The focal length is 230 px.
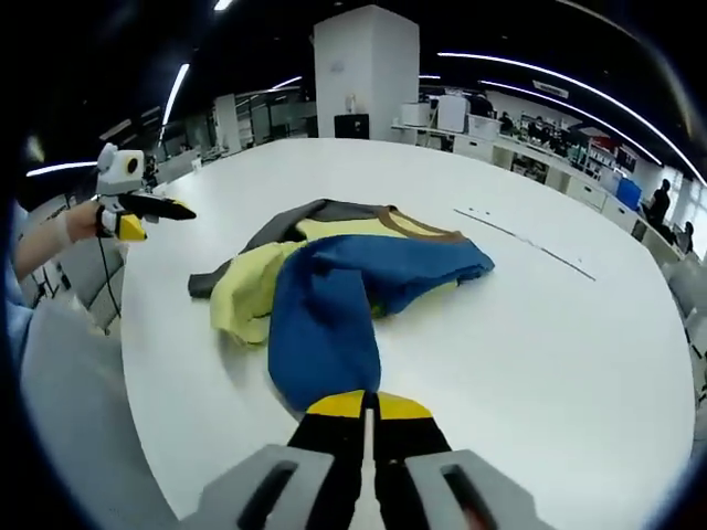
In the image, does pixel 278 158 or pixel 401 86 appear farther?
pixel 401 86

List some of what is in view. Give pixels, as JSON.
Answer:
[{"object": "garment", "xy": [331, 282]}]

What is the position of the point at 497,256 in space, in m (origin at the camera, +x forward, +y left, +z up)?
(0.292, -0.186, 0.039)

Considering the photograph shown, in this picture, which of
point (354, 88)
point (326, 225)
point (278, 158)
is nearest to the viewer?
point (326, 225)

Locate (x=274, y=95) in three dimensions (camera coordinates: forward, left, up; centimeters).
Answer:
(385.5, 218.6, 449.4)

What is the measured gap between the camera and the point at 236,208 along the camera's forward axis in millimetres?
448

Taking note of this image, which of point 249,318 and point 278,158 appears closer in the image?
point 249,318

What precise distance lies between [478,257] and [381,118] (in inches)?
108.16

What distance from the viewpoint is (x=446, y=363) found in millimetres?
179

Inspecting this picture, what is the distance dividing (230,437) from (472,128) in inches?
97.55

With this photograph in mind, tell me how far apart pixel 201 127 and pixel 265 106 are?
1.707 meters

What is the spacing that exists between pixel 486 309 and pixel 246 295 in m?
0.236

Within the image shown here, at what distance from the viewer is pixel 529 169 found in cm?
327.9

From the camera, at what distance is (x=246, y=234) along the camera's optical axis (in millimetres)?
348

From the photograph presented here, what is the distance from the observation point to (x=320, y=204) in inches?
14.87

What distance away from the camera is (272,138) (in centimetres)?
449.8

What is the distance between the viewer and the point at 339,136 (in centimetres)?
228.3

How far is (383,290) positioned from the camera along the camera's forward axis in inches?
7.93
